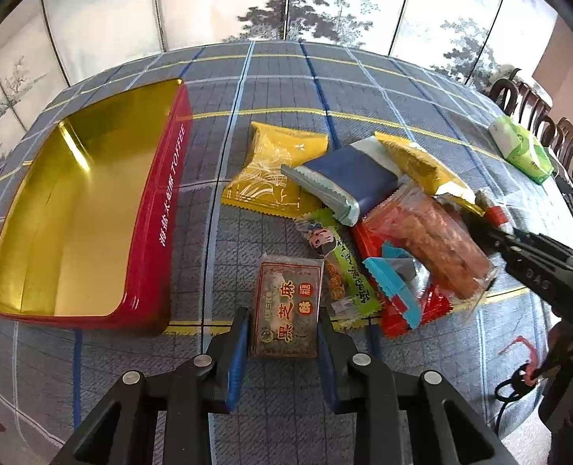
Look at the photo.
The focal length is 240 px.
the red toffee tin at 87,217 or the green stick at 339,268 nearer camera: The green stick.
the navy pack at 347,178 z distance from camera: 15.8 cm.
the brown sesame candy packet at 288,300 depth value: 10.7 cm.
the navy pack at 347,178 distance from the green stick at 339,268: 6.2 cm.
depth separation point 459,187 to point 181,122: 4.0 cm.
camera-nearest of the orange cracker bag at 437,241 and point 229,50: The orange cracker bag at 437,241.
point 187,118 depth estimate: 21.0 cm.
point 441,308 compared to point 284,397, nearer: Point 284,397.
